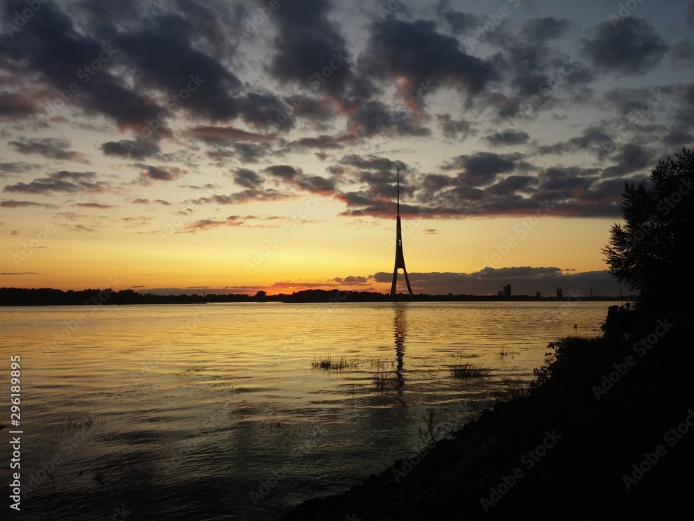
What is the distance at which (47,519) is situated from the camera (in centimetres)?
1087

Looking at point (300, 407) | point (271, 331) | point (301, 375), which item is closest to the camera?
point (300, 407)

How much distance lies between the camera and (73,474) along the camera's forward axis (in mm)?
13531

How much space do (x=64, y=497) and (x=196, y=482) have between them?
3034 millimetres

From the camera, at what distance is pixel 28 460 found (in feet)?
48.0

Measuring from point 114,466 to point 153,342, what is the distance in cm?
4266

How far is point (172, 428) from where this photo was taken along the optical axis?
59.2 feet

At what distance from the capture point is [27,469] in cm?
1392

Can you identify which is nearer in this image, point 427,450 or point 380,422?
point 427,450

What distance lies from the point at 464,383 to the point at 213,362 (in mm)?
19246

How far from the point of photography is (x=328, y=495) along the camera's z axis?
11.8 m

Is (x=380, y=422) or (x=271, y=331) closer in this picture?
(x=380, y=422)

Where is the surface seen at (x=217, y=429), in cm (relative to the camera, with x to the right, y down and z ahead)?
(-461, 602, 1778)

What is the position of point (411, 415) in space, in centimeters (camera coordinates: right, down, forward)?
(254, 610, 1972)

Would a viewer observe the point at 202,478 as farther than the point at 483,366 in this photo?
No

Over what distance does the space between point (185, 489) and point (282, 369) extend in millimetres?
20745

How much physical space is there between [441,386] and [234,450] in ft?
43.7

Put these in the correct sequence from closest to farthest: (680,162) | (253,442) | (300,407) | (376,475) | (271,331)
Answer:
1. (376,475)
2. (253,442)
3. (300,407)
4. (680,162)
5. (271,331)

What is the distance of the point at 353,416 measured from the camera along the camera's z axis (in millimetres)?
19734

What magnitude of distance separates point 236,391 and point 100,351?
1016 inches

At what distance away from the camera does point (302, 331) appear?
72375mm

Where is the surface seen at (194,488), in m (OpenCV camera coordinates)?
(-3.80, 5.68, 12.45)

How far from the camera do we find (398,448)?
1542 centimetres
